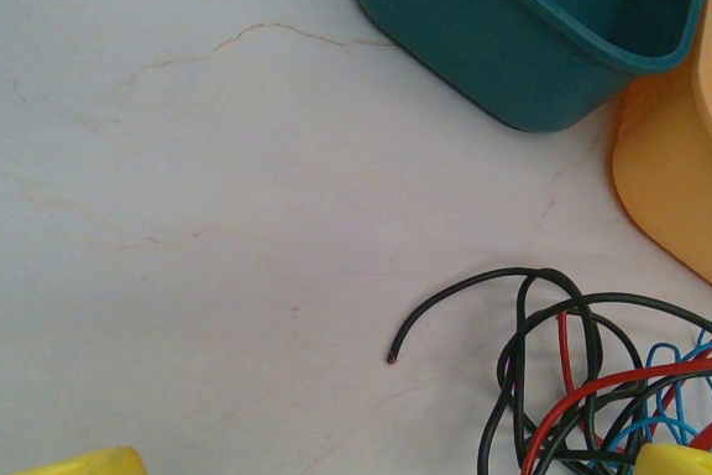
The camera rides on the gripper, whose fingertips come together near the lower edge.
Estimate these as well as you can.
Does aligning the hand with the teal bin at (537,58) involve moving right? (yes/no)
yes
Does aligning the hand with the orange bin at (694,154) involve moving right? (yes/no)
yes
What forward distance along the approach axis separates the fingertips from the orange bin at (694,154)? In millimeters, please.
The orange bin at (694,154) is 148 mm ahead.
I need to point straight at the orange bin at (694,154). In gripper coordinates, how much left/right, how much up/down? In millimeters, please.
Go 135 mm to the right and 34 mm up.
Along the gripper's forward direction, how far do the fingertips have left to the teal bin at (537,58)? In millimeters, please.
Around 153 mm to go.
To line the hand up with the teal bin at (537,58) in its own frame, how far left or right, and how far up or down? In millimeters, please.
To line the gripper up with the teal bin at (537,58) in its own frame, it should move 62 mm to the right and 72 mm up.
